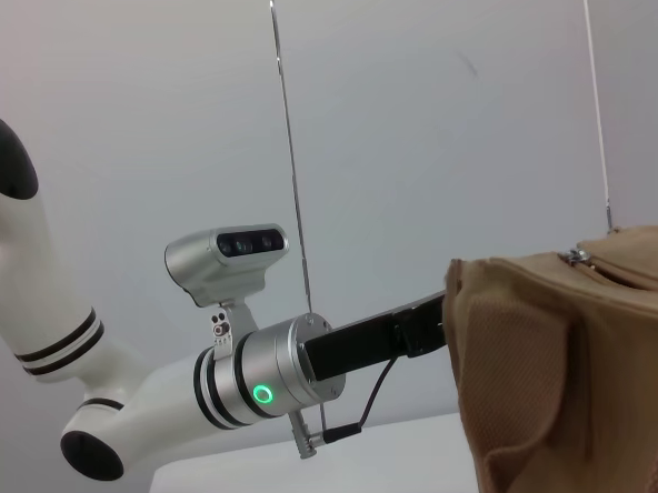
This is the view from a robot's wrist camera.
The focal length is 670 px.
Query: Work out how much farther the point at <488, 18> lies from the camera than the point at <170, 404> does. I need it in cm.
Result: around 35.8 cm
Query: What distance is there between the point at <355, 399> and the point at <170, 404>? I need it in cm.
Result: around 38.3 cm
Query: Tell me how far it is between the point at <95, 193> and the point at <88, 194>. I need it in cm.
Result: around 0.7 cm
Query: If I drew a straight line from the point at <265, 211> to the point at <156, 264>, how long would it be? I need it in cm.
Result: around 14.1 cm
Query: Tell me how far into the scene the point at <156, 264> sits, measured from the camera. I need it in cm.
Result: around 78.7 cm
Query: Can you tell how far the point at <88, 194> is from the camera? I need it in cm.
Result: around 77.0 cm
